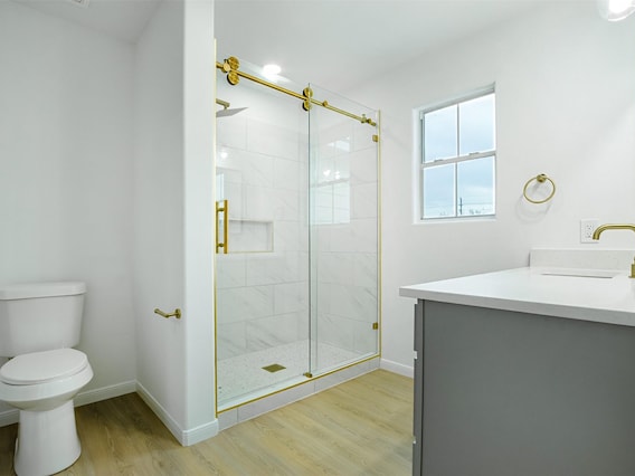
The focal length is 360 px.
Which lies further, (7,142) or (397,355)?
(397,355)

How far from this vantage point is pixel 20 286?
1.96 metres

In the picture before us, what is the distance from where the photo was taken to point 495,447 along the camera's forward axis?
107 centimetres

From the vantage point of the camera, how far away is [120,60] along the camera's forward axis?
8.10ft

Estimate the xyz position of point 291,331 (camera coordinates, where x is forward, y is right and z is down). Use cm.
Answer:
(264, -20, 69)

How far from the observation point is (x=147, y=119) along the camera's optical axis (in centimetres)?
228

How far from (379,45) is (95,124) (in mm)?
2093

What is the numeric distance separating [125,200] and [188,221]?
0.96m

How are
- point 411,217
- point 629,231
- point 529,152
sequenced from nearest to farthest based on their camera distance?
1. point 629,231
2. point 529,152
3. point 411,217

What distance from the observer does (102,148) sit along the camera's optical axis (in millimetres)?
2389

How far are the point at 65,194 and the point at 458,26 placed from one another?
2.84m

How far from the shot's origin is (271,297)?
8.47 feet

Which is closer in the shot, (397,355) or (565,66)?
(565,66)

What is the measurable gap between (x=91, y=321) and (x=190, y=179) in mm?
1320

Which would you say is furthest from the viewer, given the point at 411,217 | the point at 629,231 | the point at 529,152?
the point at 411,217

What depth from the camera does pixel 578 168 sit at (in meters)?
2.10

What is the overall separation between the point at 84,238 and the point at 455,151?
8.84 ft

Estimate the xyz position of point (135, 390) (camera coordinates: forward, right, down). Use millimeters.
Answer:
(2502, -1307, 1095)

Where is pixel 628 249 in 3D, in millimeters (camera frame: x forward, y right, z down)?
(1879, 1587, 60)

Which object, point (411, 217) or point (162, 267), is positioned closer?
point (162, 267)

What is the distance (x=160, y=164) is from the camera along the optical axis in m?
2.10

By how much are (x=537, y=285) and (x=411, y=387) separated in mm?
1583

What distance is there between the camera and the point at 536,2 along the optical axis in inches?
86.7
